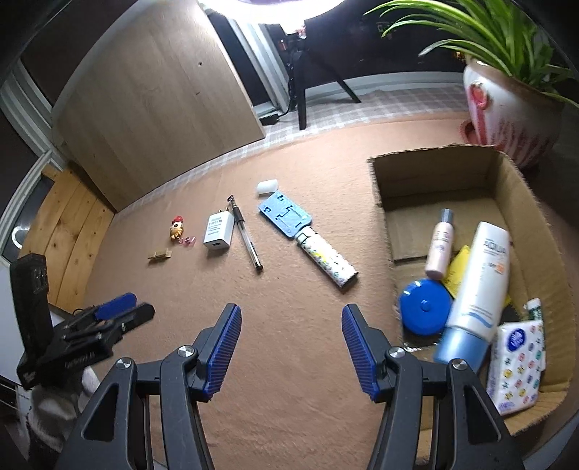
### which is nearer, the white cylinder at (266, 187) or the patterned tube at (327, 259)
The patterned tube.

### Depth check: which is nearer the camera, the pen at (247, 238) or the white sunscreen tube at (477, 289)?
The white sunscreen tube.

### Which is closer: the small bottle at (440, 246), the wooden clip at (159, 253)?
The small bottle.

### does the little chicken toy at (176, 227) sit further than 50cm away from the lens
No.

